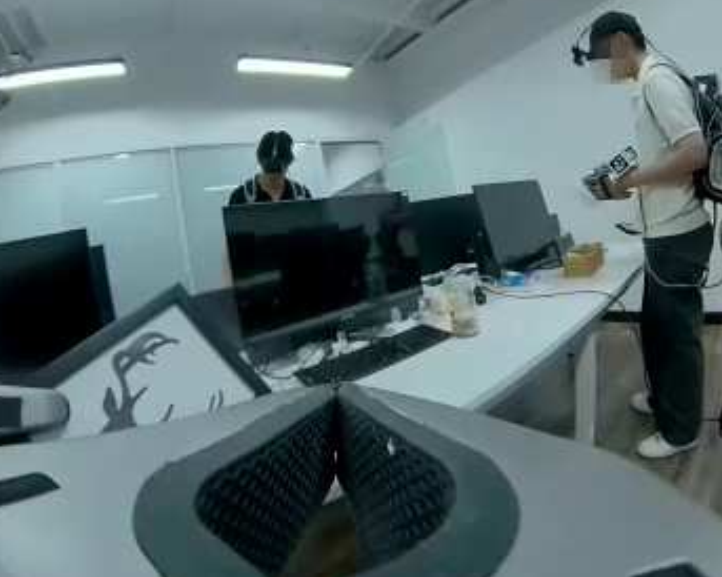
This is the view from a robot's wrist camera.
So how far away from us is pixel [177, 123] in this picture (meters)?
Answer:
approx. 2.78 m
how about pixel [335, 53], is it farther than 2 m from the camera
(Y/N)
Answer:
Y
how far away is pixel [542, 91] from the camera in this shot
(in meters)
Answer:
approx. 2.43 m
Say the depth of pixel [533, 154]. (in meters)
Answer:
approx. 2.71 m
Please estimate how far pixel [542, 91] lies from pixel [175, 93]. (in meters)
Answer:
approx. 3.80 m
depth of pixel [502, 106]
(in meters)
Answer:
approx. 2.81 m
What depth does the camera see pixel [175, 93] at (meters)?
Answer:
approx. 2.72 m
